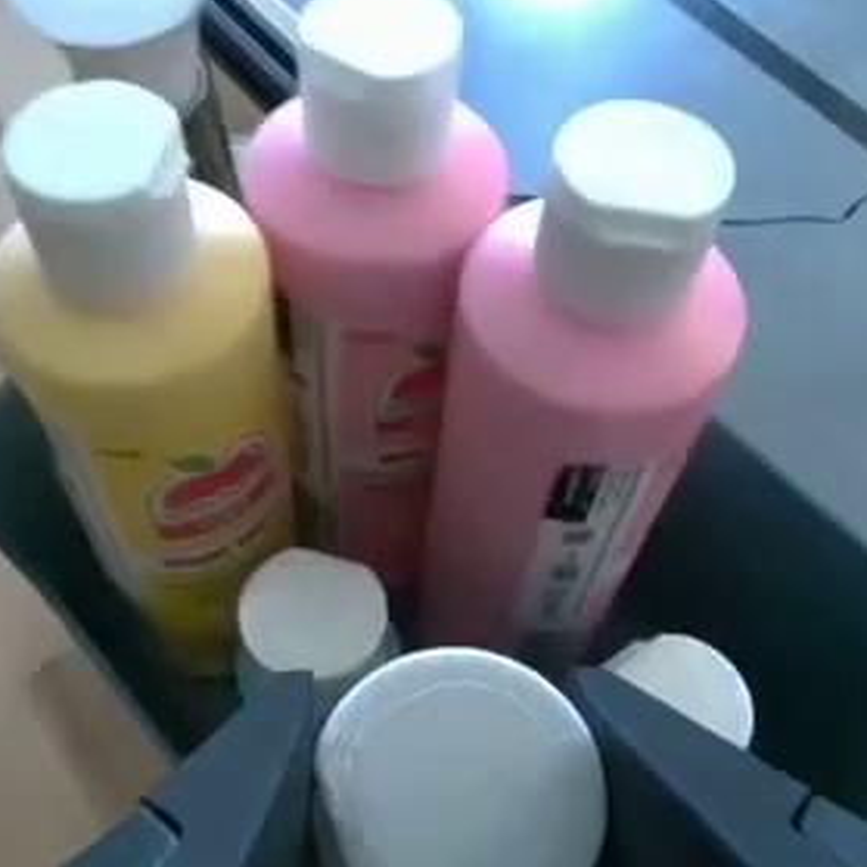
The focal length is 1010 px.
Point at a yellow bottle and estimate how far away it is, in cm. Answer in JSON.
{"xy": [128, 268], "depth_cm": 15.7}
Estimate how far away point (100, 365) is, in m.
0.16
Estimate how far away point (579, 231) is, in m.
0.15
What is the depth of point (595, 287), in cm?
15.6
